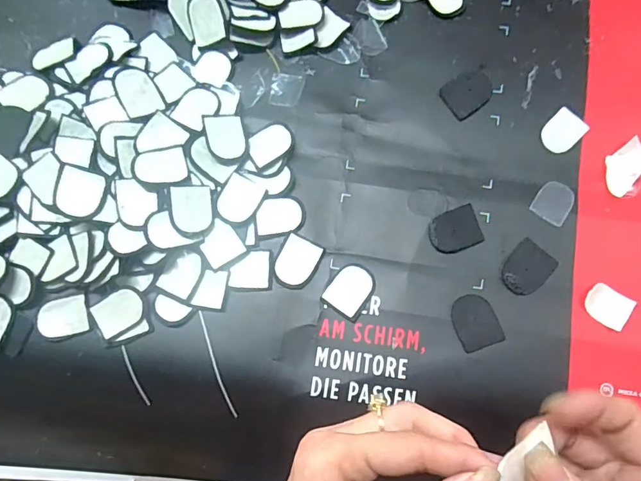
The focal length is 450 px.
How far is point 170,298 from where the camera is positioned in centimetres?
29.1

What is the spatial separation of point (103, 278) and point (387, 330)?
7.16 inches

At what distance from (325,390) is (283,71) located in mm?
221

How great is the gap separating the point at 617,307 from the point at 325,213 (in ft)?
0.652

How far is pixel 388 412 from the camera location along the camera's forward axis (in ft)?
0.641

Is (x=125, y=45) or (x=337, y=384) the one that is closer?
(x=337, y=384)

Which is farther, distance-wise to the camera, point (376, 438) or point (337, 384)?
point (337, 384)

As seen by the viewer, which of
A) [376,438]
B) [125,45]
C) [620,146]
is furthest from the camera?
[125,45]

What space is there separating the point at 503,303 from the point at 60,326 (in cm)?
28.1

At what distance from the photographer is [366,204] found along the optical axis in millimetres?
305

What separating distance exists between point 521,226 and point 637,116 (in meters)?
0.117

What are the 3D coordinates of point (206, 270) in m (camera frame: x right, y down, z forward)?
(-0.072, 0.021, 0.292)

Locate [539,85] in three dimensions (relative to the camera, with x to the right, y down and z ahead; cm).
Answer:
(15.5, -10.8, 31.9)

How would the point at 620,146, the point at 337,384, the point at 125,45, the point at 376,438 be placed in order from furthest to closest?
the point at 125,45
the point at 620,146
the point at 337,384
the point at 376,438

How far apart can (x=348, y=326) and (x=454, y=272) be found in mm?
79

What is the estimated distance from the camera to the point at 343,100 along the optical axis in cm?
32.6

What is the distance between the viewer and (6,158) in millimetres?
314

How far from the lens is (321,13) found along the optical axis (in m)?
0.339

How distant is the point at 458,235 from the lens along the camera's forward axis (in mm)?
294

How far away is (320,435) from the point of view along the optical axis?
7.03 inches

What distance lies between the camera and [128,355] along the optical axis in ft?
0.940

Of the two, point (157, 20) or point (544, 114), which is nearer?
point (544, 114)

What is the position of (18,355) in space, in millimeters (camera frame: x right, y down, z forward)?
(-190, 75, 291)
